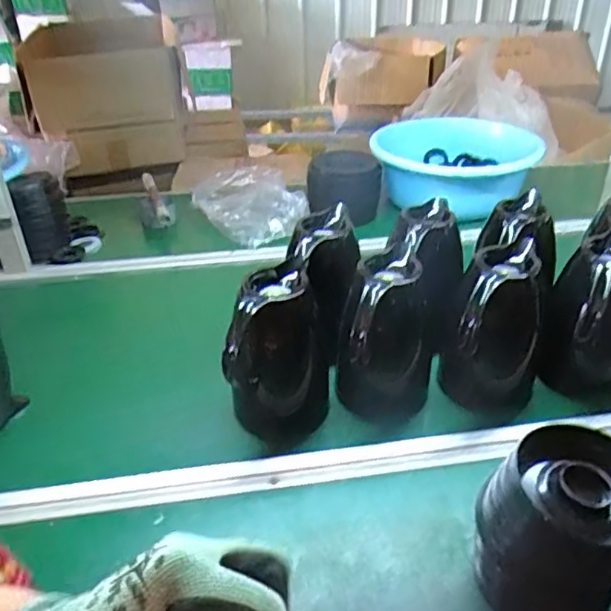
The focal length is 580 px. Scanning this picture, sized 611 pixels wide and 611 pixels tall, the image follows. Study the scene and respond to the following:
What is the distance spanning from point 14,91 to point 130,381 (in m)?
2.03

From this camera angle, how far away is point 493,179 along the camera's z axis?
124.0 cm

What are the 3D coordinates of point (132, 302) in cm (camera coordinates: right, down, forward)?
(-30.3, -0.6, 102.4)

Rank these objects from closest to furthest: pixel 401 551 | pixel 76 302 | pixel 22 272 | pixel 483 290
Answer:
1. pixel 401 551
2. pixel 483 290
3. pixel 76 302
4. pixel 22 272

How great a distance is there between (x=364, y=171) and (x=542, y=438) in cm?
78.7

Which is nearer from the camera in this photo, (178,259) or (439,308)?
(439,308)

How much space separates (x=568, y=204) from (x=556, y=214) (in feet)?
0.11

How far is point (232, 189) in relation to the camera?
1321 millimetres

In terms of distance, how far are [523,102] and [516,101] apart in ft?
0.07

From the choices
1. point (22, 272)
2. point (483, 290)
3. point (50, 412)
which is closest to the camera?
point (483, 290)

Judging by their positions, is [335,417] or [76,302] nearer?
[335,417]

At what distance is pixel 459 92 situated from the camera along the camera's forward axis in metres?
2.05

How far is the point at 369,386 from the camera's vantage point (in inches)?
31.23

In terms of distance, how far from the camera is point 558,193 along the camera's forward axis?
4.418ft

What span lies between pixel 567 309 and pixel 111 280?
2.521ft

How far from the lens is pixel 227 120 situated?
6.526ft

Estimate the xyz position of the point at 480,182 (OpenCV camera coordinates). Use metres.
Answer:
(0.373, -0.262, 1.245)

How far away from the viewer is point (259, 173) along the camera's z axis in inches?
52.70

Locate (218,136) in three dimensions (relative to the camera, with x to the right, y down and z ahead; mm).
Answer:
(-300, -585, 2024)

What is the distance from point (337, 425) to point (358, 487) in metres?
0.12

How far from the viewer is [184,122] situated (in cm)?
200.1

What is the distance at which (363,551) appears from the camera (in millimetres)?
608
